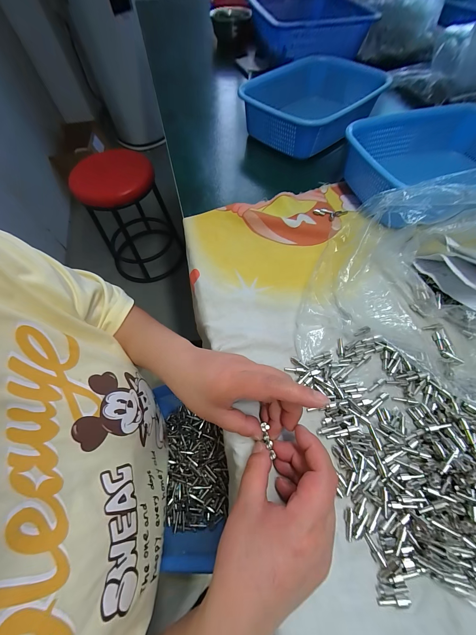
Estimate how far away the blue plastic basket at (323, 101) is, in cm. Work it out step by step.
Endpoints: (247, 133), (388, 75)
Physical size: about 30.6 cm
Apparent size = sqrt((388 - 247)^2 + (133 - 75)^2) = 152 px
Focal length: about 240 px
Distance = focal length * physical size / apparent size = 240 * 30.6 / 152 = 48.3 cm
